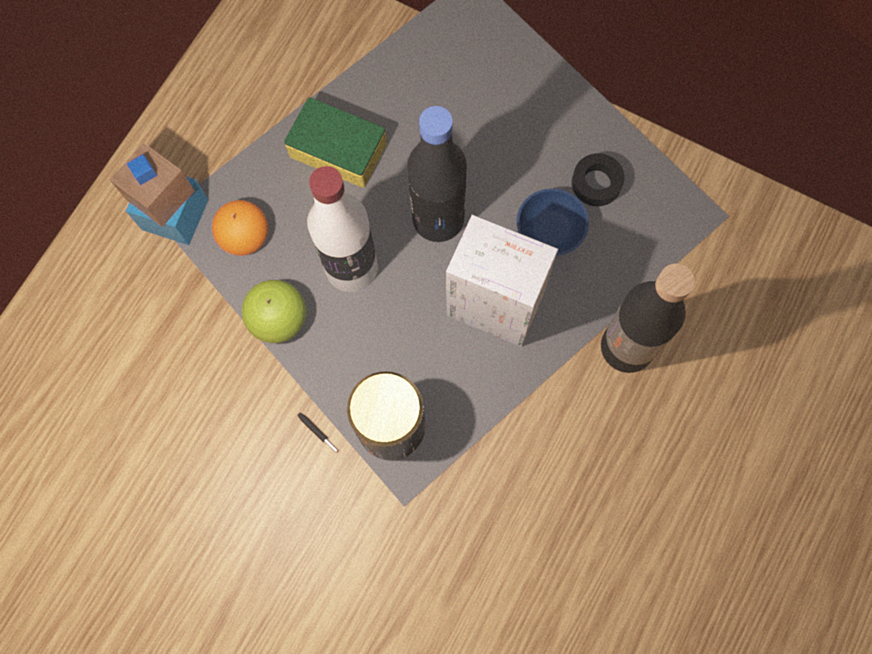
Estimate the distance from the camera to the sponge seen at (x=336, y=141).
Answer: 41.7 inches
Tell me which of the bowl seen at (x=554, y=219) and the bottle seen at (x=437, y=179) is more distant from the lens.
Answer: the bowl
The block seen at (x=157, y=190) — depth?
Answer: 38.1 inches
Could you work out the distance between point (x=640, y=99) and point (x=377, y=179)?
Answer: 49.2 inches
What is the distance between the camera and point (x=345, y=123)?
Answer: 41.9 inches
How much distance lies between the bowl seen at (x=554, y=219) and the bottle seen at (x=437, y=179), point to point?
Answer: 8.0 inches
Estimate the distance from the camera to point (x=587, y=195).
Answer: 41.7 inches
Does point (x=629, y=328) lie farther from the camera than point (x=461, y=219)? Yes or no?
Answer: no
